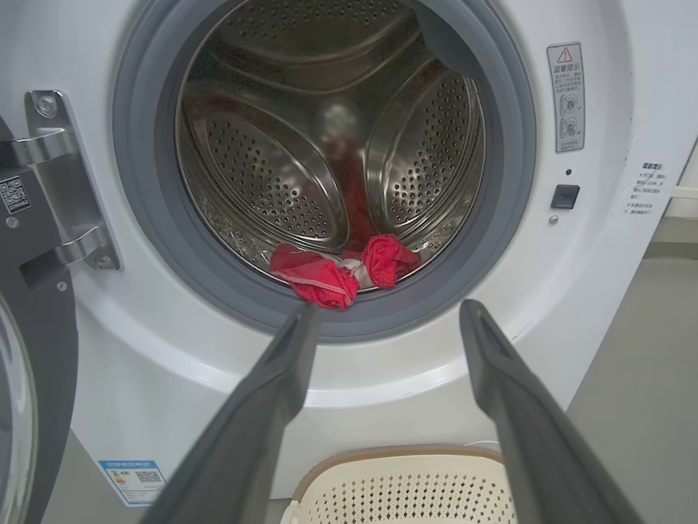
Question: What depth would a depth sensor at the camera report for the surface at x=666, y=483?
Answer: Maybe 50.3 centimetres.

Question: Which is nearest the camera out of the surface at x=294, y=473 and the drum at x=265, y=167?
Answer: Closer: the surface at x=294, y=473

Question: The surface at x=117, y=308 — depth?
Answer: Roughly 35.1 centimetres.

